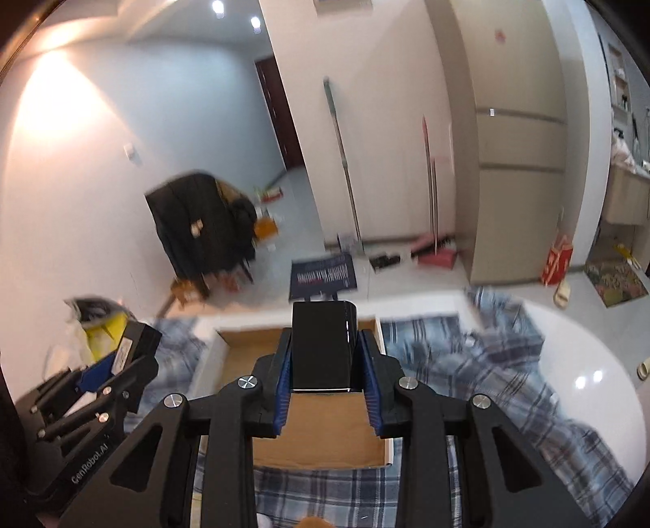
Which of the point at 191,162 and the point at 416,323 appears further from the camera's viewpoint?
the point at 191,162

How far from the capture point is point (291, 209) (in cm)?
269.6

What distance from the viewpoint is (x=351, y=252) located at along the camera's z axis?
1.769 metres

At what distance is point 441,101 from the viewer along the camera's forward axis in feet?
3.449

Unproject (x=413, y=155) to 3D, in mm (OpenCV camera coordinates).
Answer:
(531, -688, 1304)

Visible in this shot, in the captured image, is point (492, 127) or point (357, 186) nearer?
point (492, 127)

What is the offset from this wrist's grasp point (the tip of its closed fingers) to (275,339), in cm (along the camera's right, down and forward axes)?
(-7.0, 6.0, 21.1)

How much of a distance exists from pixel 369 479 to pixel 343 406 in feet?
0.317

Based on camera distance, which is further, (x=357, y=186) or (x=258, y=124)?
(x=258, y=124)

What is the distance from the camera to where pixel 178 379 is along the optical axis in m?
0.315

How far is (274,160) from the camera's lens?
375.4cm

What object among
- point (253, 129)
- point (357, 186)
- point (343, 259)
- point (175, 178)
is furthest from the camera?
point (253, 129)

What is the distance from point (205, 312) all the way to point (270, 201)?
1.877 metres

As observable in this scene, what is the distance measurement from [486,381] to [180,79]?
301.8 cm

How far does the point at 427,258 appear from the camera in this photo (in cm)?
145.7

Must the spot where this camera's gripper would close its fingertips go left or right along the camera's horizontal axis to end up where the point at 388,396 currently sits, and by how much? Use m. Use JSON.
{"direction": "right", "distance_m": 0.020}

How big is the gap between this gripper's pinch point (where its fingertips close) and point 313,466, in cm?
15.9

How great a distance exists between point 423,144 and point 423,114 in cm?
18.7

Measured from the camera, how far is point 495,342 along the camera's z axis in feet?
0.818

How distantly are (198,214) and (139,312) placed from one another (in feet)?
3.073

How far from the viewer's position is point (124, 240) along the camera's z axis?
1381mm

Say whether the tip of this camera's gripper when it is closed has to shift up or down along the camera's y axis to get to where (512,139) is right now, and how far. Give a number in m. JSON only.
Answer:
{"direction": "up", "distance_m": 0.592}

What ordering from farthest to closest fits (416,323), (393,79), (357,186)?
(357,186), (393,79), (416,323)

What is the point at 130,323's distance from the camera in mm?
150

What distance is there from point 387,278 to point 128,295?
5.912ft

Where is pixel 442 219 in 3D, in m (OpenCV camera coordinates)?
(0.784, -0.340, 1.503)

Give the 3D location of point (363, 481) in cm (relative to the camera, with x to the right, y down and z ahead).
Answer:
(4.1, 21.5, 18.7)
